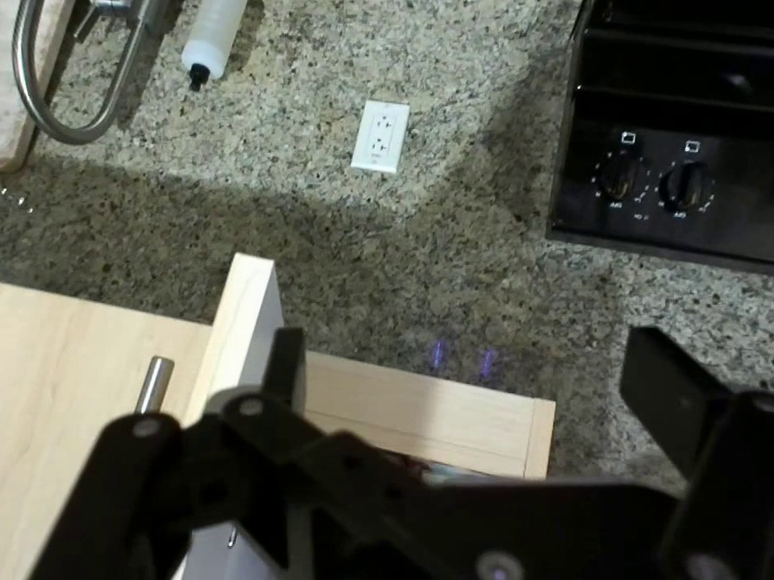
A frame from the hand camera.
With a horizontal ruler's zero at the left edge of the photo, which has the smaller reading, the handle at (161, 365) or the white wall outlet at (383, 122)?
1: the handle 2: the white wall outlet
1
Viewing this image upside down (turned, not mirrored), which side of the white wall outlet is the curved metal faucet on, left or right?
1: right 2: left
1
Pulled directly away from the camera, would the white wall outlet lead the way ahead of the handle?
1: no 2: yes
2
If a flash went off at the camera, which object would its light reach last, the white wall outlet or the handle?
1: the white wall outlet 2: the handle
1
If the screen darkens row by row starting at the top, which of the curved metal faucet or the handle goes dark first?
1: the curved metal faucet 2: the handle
1
